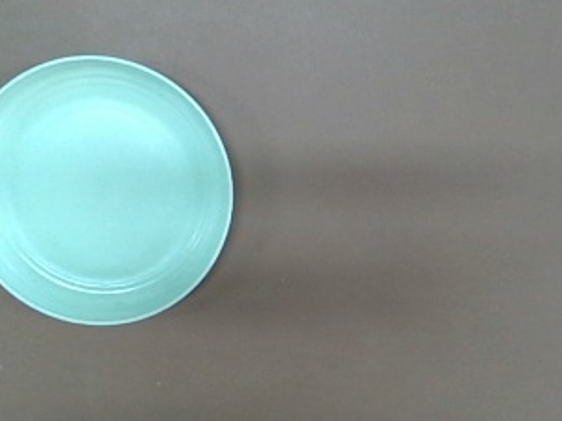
Q: How far does the camera sit from pixel [261, 384]?
A: Around 57 cm.
Q: how far is it pixel [4, 252] to pixel [111, 170]
A: Around 10 cm.
Q: Distance of pixel [514, 336] from camera < 100 cm? Reply YES or NO.
A: YES.
Q: Report the depth value at pixel [111, 170].
A: Around 52 cm.
Q: Can you tell how far pixel [198, 366] is from the camera?
A: Around 56 cm.
Q: does pixel [4, 252] sit further than 26 cm away from the lens
Reply YES or NO.
A: YES.
Q: What depth would a depth sensor at the camera report for pixel [36, 390]?
A: Around 57 cm.
Q: Tell me how far into the scene pixel [398, 253] sits, measured from the camera.
A: Around 55 cm.
